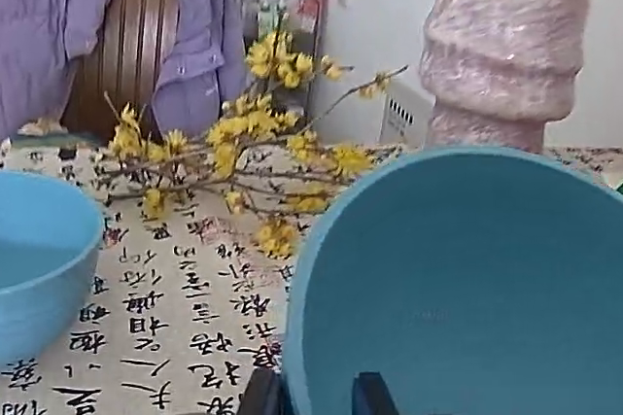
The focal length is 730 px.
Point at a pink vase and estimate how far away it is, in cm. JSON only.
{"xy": [509, 16], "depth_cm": 52.1}
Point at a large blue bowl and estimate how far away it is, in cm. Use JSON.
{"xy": [503, 288], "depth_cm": 22.5}
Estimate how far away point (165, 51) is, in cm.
109.0
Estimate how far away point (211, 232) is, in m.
0.524
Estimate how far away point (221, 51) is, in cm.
112.8
